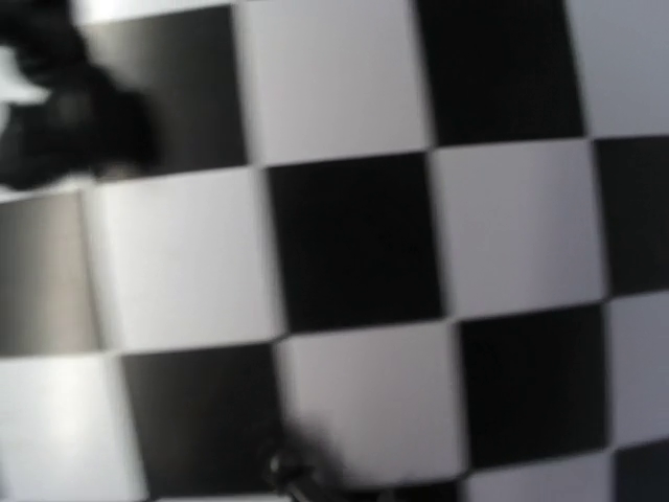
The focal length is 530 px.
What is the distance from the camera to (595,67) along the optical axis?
0.095 metres

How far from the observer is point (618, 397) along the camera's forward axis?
0.099 metres

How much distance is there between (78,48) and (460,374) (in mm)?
94

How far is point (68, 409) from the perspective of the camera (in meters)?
0.098

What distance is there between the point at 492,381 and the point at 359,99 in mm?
58

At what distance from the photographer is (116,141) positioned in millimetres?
85

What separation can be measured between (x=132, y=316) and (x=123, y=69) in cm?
4.7

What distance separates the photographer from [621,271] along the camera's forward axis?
97mm

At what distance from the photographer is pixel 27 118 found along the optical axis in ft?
0.282

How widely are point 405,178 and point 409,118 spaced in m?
0.011

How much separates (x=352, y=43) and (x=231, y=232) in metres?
0.041

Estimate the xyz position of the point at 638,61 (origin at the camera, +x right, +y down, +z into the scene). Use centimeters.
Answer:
(6.2, -3.8, 9.5)

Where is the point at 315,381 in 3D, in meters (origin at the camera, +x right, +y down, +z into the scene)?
(-0.003, 0.024, 0.098)

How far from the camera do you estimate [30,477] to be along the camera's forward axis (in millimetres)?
98

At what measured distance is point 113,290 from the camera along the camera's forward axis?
96 mm

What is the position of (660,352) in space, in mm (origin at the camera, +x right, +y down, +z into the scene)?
(68, 21, 98)

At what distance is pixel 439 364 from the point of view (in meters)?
0.098

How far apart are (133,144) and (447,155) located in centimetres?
5.8
